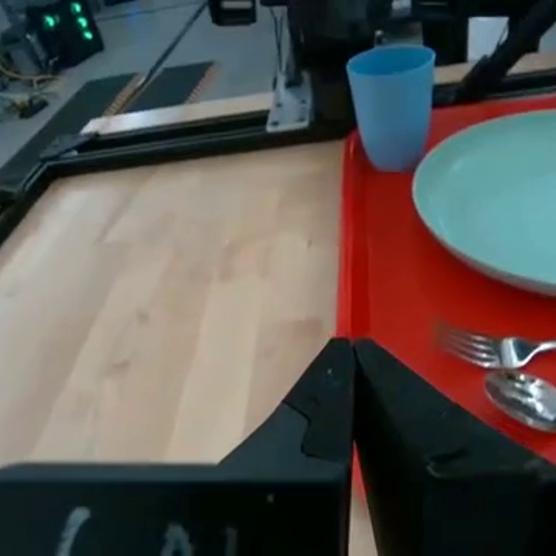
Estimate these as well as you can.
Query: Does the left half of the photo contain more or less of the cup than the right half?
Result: Less.
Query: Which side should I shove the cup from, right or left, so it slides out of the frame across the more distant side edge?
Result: Right.
